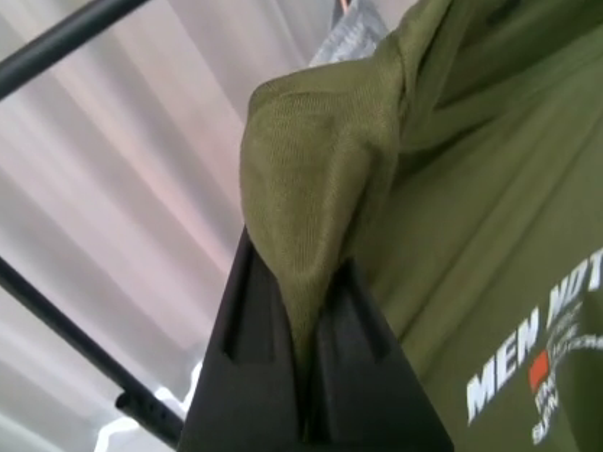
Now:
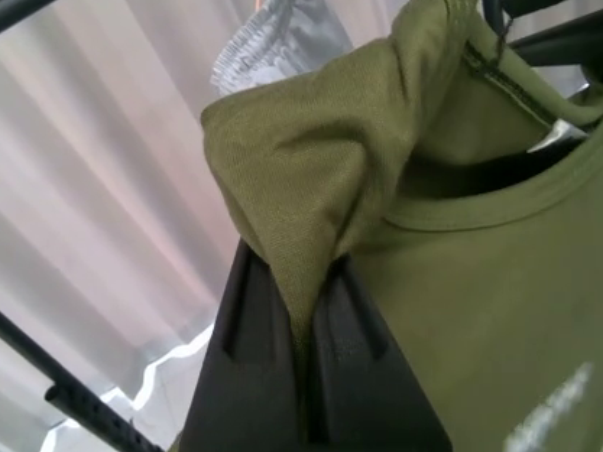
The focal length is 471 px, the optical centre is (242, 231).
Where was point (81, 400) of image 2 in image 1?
[149, 408]
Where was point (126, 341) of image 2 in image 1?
[174, 343]
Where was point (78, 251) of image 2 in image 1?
[128, 256]
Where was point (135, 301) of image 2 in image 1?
[183, 303]
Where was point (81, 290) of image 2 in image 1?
[131, 294]
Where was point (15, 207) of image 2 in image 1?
[67, 213]
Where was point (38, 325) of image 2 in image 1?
[90, 329]
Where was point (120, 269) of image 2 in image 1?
[169, 272]
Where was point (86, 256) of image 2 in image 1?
[135, 260]
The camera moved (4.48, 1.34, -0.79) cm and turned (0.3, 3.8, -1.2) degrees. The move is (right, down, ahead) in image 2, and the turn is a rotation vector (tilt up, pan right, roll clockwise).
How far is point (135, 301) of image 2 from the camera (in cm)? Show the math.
Same point in image 1: (183, 303)
Lens distortion: small
Corrected for the turn = (183, 303) rotated by (-0.3, -3.8, 1.2) degrees = (149, 305)
Disparity in x = 149 - 135 = 14 px
Pixels from centre = 149 - 242 = -93 px
Depth = (focal length * move right - pixels from centre * move ahead) / disparity = (471 * 4.48 - (-93) * (-0.79)) / 14 = (2110.08 - 73.47) / 14 = 2036.61 / 14 = 145.5 cm
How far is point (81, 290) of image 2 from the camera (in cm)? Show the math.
Same point in image 1: (131, 294)
Lens distortion: small
Corrected for the turn = (131, 294) rotated by (-0.3, -3.8, 1.2) degrees = (96, 295)
Disparity in x = 96 - 81 = 15 px
Pixels from centre = 96 - 242 = -146 px
Depth = (focal length * move right - pixels from centre * move ahead) / disparity = (471 * 4.48 - (-146) * (-0.79)) / 15 = (2110.08 - 115.34) / 15 = 1994.74 / 15 = 133.0 cm
